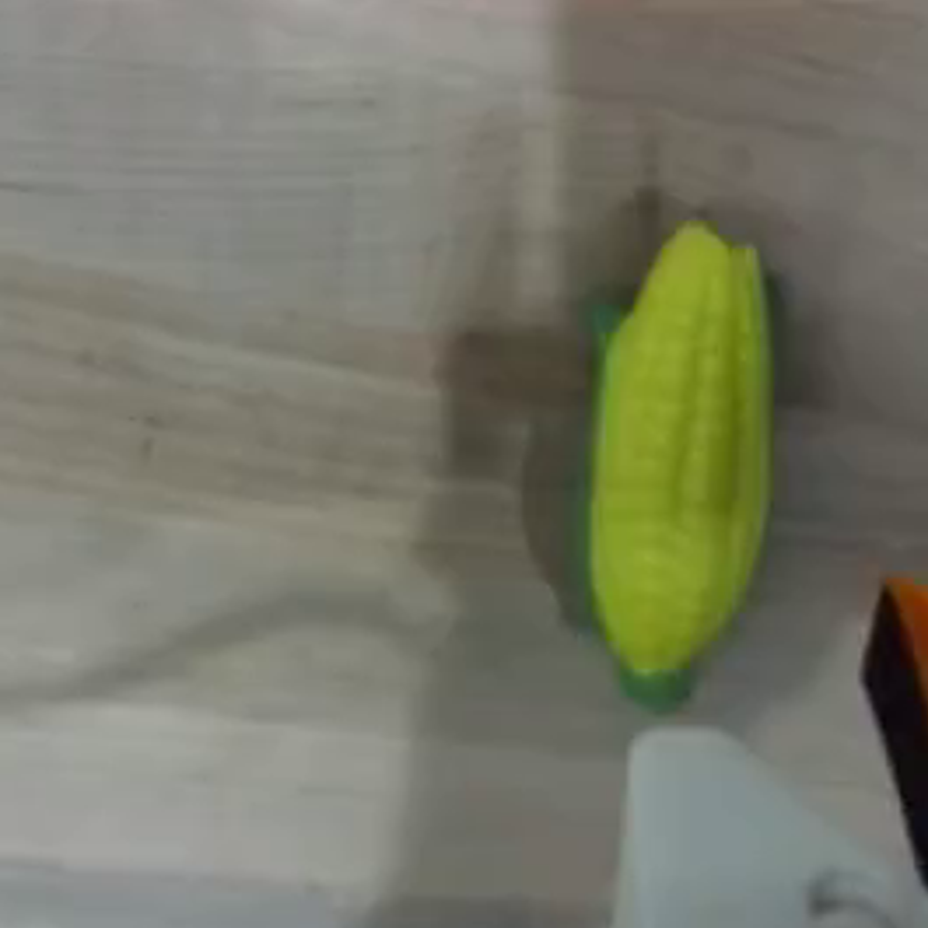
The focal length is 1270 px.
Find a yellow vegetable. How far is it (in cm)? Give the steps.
Position in the image: (681, 446)
Endpoints: (593, 457), (772, 467)
Span in pixels = sqrt((772 - 593)^2 + (467 - 457)^2) = 179 px
Physical span: about 3.3 cm
Depth = focal length * physical span / span in pixels = 1270 * 3.3 / 179 = 23.4 cm
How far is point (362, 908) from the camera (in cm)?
28.6
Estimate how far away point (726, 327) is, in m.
0.218
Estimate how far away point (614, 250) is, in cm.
23.6
